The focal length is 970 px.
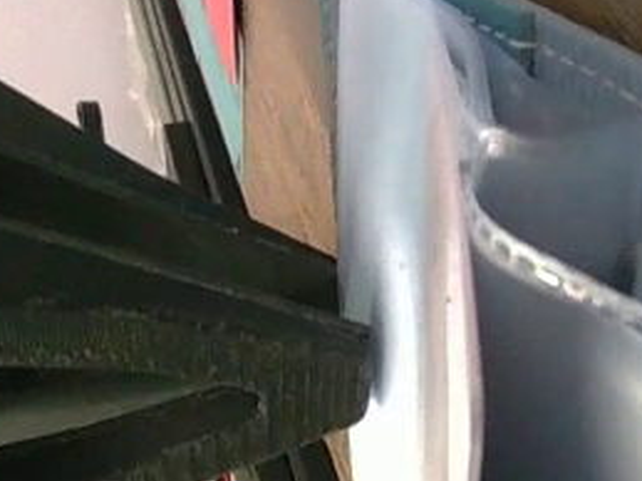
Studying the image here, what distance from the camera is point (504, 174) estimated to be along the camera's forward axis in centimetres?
7.9

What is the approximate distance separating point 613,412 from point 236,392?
6.8cm

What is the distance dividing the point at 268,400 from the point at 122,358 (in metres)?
0.021

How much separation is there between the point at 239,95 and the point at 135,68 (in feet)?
1.227

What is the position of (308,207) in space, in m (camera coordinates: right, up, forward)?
(-0.002, 0.007, 0.207)

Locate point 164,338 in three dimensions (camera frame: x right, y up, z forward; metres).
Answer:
(-0.018, -0.012, 0.119)

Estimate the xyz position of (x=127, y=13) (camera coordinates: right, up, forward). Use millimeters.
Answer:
(-114, 135, 603)

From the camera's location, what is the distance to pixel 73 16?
1.975ft

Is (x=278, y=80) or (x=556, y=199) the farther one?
(x=278, y=80)

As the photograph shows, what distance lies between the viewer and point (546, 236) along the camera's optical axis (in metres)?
0.079

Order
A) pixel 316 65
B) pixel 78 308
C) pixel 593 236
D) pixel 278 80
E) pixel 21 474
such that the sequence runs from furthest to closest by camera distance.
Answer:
pixel 278 80 > pixel 316 65 > pixel 21 474 > pixel 78 308 > pixel 593 236

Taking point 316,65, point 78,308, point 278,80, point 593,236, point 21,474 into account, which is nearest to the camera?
point 593,236

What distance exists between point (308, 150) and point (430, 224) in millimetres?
101

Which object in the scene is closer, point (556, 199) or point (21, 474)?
point (556, 199)

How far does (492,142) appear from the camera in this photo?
3.13 inches

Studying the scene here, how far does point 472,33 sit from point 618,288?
1.16 inches

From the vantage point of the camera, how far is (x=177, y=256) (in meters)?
0.136

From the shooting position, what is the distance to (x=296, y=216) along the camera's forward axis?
22.0cm

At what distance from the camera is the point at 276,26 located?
0.206 m

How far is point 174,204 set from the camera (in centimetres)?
13.4

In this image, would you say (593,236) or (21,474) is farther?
(21,474)

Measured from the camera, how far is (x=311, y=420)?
0.132 meters

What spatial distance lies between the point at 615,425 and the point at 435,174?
1.22 inches
